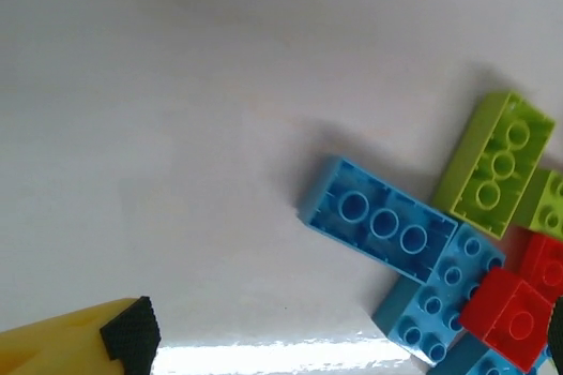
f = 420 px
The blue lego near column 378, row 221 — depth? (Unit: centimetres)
approximately 18.4 centimetres

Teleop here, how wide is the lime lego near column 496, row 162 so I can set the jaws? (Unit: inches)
approximately 1.5 inches

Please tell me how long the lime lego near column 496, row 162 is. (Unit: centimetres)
approximately 6.3 centimetres

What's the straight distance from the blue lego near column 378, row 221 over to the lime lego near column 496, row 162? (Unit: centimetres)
approximately 6.6 centimetres

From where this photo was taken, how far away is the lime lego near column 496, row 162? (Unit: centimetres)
approximately 20.1 centimetres

